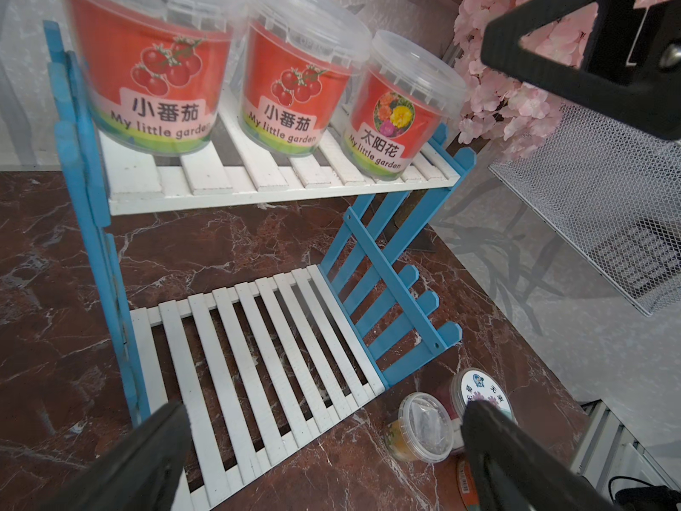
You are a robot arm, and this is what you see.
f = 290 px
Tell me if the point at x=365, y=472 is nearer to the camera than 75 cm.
yes
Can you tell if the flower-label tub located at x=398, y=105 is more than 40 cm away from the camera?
no
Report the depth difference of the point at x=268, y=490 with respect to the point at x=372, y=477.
Approximately -5.2 cm.
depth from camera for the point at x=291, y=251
Somewhere near 51.1 cm.
